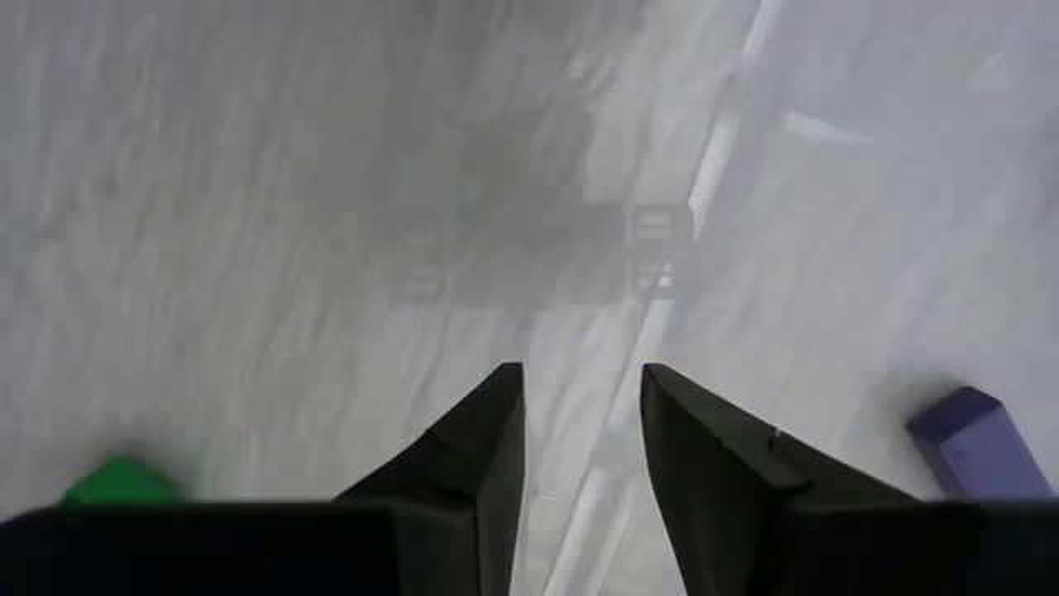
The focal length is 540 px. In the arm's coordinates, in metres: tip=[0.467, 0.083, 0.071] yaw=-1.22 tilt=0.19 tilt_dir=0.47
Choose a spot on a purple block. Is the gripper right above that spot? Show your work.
Purple block: at (980, 437)
Spot straight below the gripper: (567, 319)
Offset right in the picture ≈ 0.132 m
Offset up in the picture ≈ -0.035 m
Picture right, in the arm's axes = (cos(yaw), sin(yaw)) = (cos(-1.22), sin(-1.22)) = (0.344, -0.939)
Picture up, in the arm's axes = (-sin(yaw), cos(yaw)) = (0.939, 0.344)
Move = offset right × picture right + offset up × picture up = 0.132 × (0.344, -0.939) + (-0.035) × (0.939, 0.344) = (0.013, -0.136) m
Goal = tip + move = (0.467, 0.083) + (0.013, -0.136) = (0.480, -0.053) m
Distance to move = √(0.013² + (-0.136)²) = 0.137 m
Lined up (within 0.02 m)? 0.137 ≥ 0.02, so no
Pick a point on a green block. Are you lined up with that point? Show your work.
Green block: at (121, 482)
Spot straight below the gripper: (567, 319)
Offset right in the picture ≈ -0.144 m
Offset up in the picture ≈ -0.053 m
Picture right, in the arm's axes = (cos(yaw), sin(yaw)) = (cos(-1.22), sin(-1.22)) = (0.344, -0.939)
Picture up, in the arm's axes = (-sin(yaw), cos(yaw)) = (0.939, 0.344)
Move = offset right × picture right + offset up × picture up = -0.144 × (0.344, -0.939) + (-0.053) × (0.939, 0.344) = (-0.099, 0.117) m
Goal = tip + move = (0.467, 0.083) + (-0.099, 0.117) = (0.368, 0.200) m
Distance to move = √((-0.099)² + 0.117²) = 0.153 m
Lined up (within 0.02 m)? 0.153 ≥ 0.02, so no
